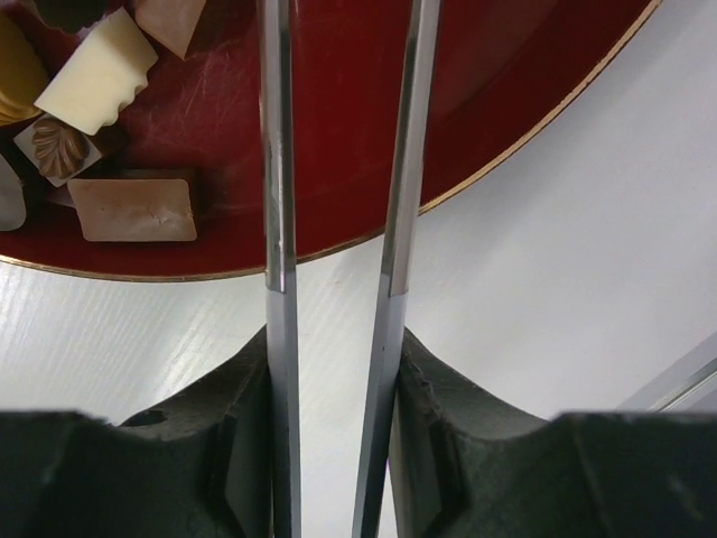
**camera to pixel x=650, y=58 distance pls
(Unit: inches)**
About 5.9 inches

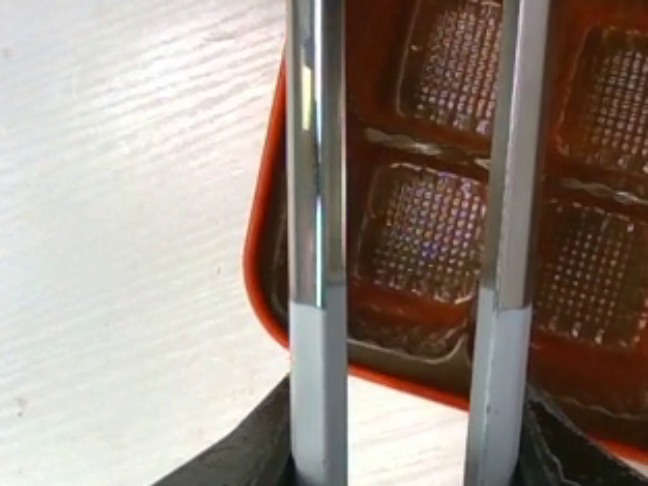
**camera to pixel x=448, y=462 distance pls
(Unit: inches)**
About 9.3 inches

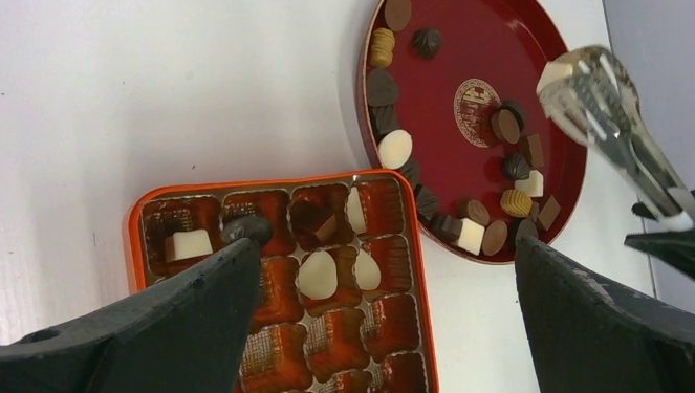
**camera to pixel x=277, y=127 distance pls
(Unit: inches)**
About 13.7 inches

